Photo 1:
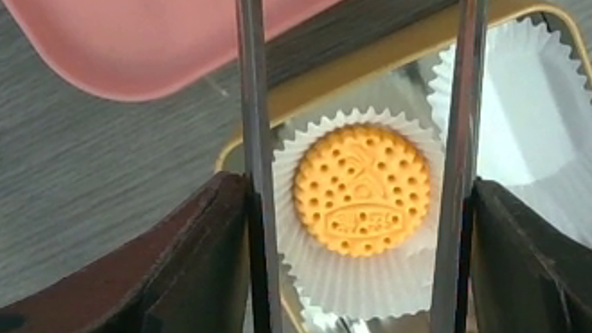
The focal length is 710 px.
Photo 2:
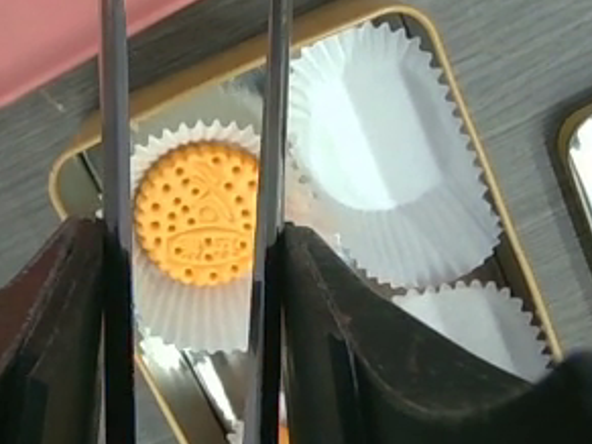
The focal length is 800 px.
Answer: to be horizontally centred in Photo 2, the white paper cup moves left.
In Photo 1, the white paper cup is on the right.
